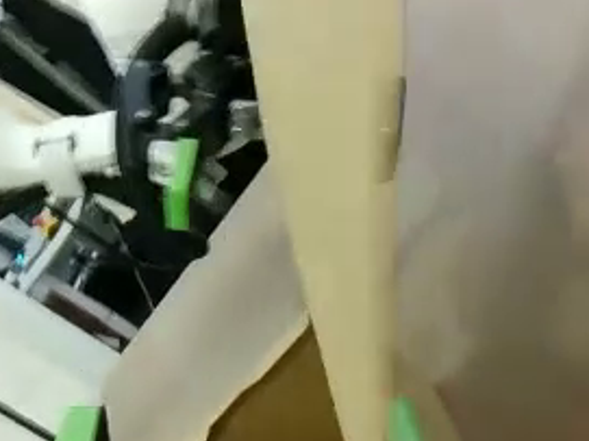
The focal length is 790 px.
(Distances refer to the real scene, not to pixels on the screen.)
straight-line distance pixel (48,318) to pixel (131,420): 1347 millimetres
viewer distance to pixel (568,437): 302 millimetres
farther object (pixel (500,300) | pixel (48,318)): pixel (48,318)
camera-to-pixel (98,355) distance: 2039 millimetres
